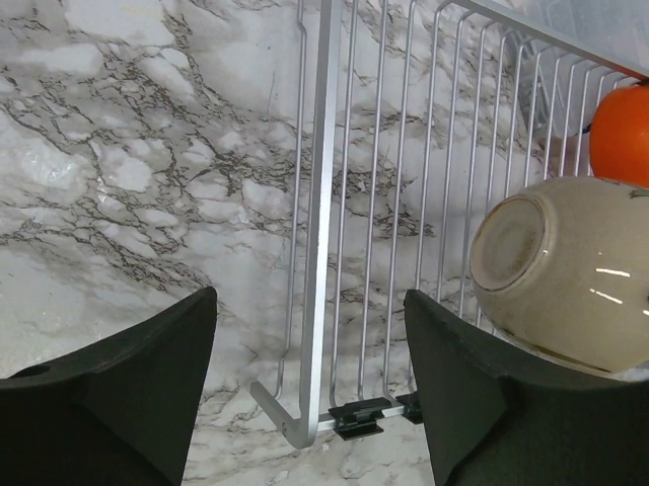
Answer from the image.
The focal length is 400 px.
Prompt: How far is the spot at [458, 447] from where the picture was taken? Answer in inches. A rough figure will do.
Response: 4 inches from the camera.

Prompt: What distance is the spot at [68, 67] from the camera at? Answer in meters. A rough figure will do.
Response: Roughly 0.23 meters.

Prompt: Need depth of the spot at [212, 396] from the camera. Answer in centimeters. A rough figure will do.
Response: That's 29 centimeters.

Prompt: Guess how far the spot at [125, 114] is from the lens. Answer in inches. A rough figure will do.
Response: That's 10 inches.

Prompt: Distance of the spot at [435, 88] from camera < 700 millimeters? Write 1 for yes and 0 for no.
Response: 1

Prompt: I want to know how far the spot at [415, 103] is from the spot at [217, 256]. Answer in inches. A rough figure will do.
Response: 9 inches

